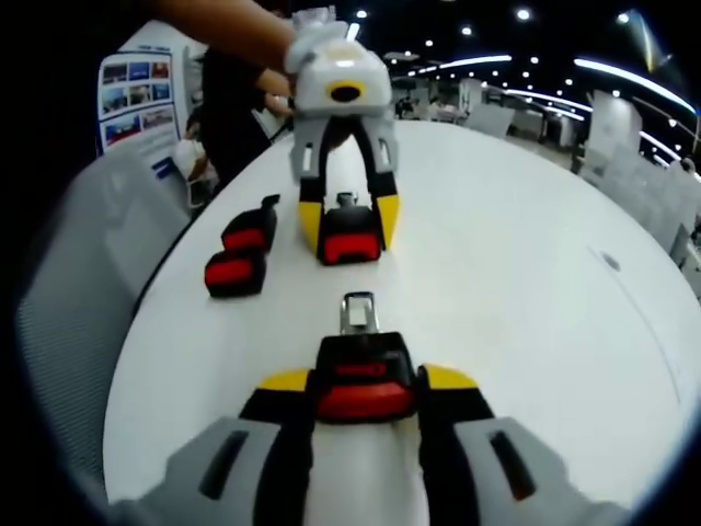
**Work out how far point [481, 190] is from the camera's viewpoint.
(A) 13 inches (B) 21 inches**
(A) 13 inches

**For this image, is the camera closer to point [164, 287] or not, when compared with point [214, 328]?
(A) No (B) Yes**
(A) No

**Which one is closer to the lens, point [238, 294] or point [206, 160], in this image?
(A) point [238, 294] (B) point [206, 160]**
(A) point [238, 294]

